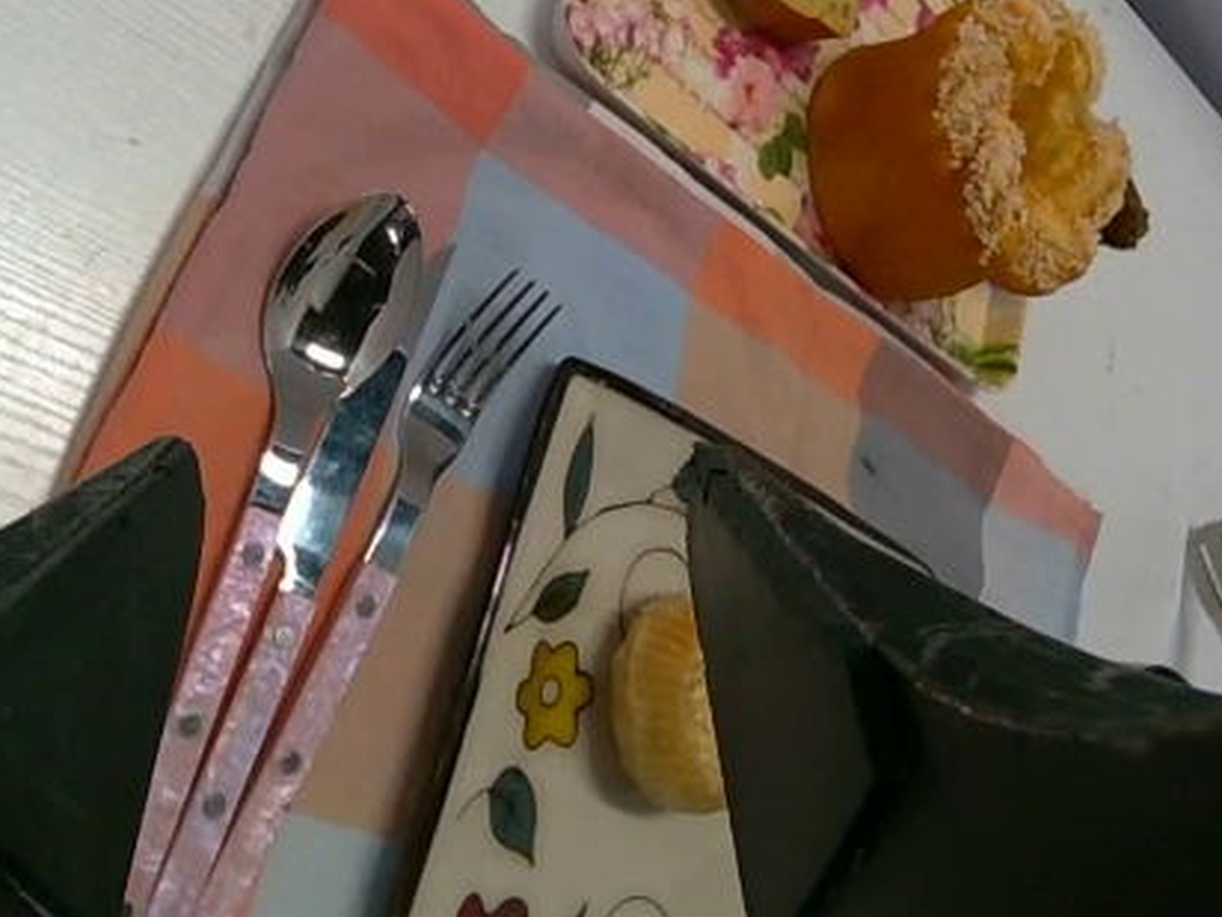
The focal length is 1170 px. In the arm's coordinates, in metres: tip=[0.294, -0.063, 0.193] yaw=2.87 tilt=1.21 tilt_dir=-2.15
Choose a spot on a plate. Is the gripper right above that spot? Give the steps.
Plate: at (553, 862)
Where the gripper would land: (21, 526)
Offset right in the image ~ 0.164 m
Offset up in the image ~ -0.097 m
Image right, in the arm's axes = (cos(yaw), sin(yaw)) = (cos(2.87), sin(2.87)) = (-0.963, 0.268)
Image up, in the arm's axes = (-sin(yaw), cos(yaw)) = (-0.268, -0.963)
Move = offset right * image right + offset up * image up = 0.164 * (-0.963, 0.268) + (-0.097) * (-0.268, -0.963) = (-0.132, 0.137) m
New position = tip + move = (0.294, -0.063) + (-0.132, 0.137) = (0.162, 0.074) m
Length of the move = sqrt((-0.132)**2 + 0.137**2) = 0.190 m
Lined up (within 0.02 m)? 0.190 >= 0.02, so no
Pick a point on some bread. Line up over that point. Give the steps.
Bread: at (654, 701)
Where the gripper would land: (21, 526)
Offset right in the image ~ 0.182 m
Offset up in the image ~ -0.048 m
Image right, in the arm's axes = (cos(yaw), sin(yaw)) = (cos(2.87), sin(2.87)) = (-0.963, 0.268)
Image up, in the arm's axes = (-sin(yaw), cos(yaw)) = (-0.268, -0.963)
Move = offset right * image right + offset up * image up = 0.182 * (-0.963, 0.268) + (-0.048) * (-0.268, -0.963) = (-0.162, 0.095) m
New position = tip + move = (0.294, -0.063) + (-0.162, 0.095) = (0.132, 0.032) m
Length of the move = sqrt((-0.162)**2 + 0.095**2) = 0.188 m
Lined up already (within 0.02 m)? 0.188 >= 0.02, so no
